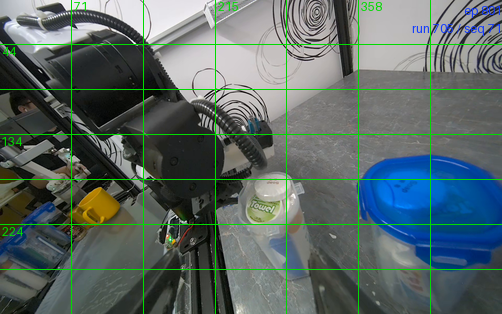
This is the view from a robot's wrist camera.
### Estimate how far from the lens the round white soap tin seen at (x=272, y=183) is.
Estimated at 21.4 centimeters.

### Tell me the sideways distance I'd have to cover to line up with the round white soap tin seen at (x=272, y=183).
I'd say 3.1 centimeters to the right.

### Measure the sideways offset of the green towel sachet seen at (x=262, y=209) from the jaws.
Something like 1.8 centimeters to the right.

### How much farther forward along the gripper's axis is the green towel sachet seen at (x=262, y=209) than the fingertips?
9.4 centimeters more.

